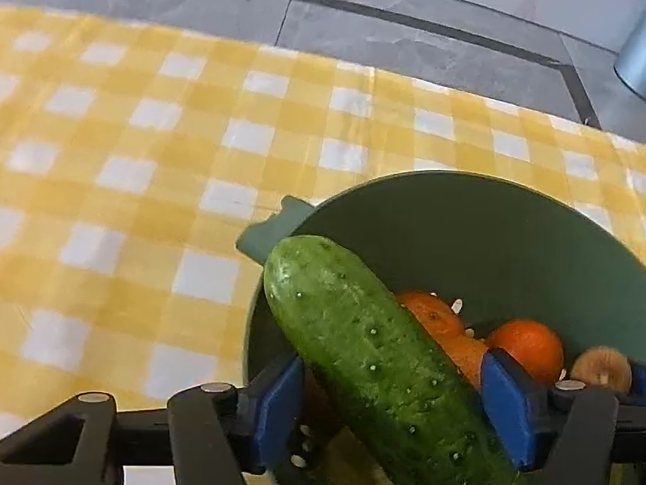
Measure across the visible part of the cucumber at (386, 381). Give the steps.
True size ≈ 3.1 cm
Opposite edges: (342, 416), (435, 344)
Apparent size = √((435 − 342)² + (416 − 344)²) = 118 px
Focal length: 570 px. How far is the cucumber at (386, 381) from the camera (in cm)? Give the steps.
Distance from the camera = focal length × true size / apparent size = 570 × 3.1 / 118 = 15.0 cm
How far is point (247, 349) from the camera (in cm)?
16.2
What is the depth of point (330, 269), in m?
0.15
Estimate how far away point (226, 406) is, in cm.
10.1
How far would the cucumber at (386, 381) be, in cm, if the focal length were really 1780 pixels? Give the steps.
Distance from the camera = focal length × true size / apparent size = 1780 × 3.1 / 118 = 46.8 cm
